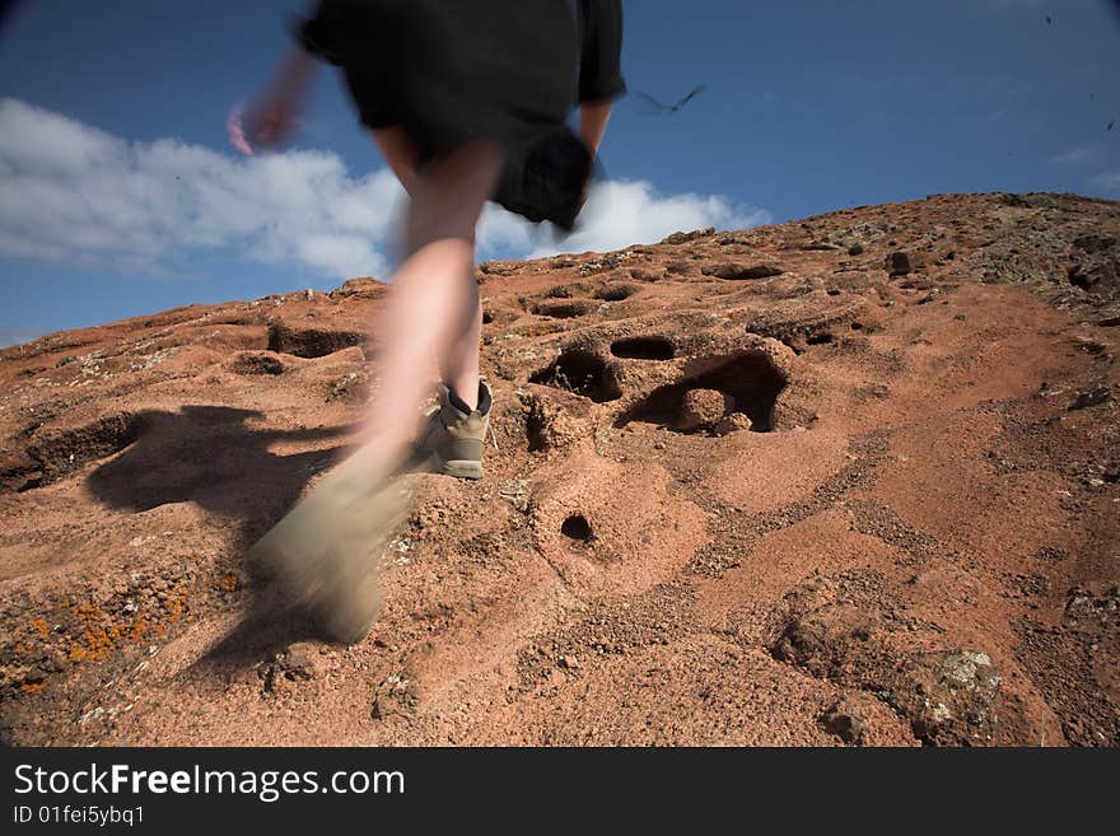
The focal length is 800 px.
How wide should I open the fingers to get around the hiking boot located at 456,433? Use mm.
95
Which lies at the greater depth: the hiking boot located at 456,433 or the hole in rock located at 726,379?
hole in rock
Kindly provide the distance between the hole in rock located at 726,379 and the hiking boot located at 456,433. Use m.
0.967
